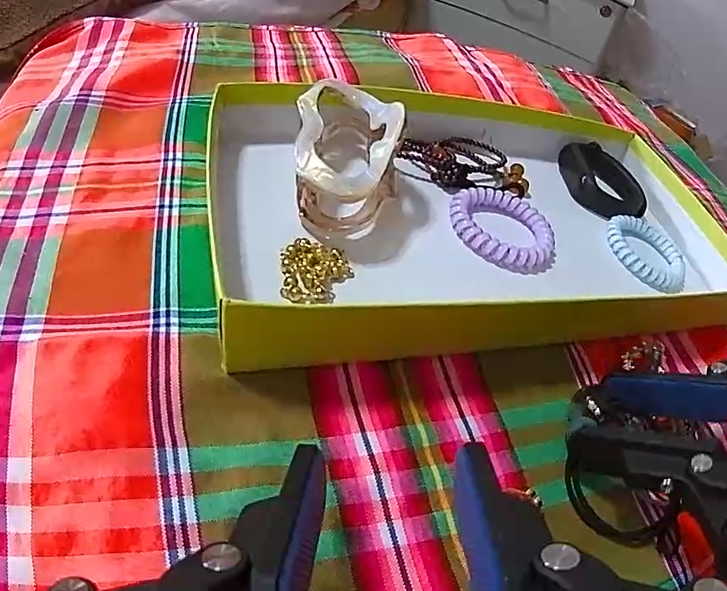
in the picture how much farther away the point at (x=658, y=288) is than the point at (x=323, y=268)

4.5 centimetres

i need the depth for the point at (x=425, y=286)

20.9 centimetres

Tell me the distance from the camera to the point at (x=306, y=236).

21.5 centimetres

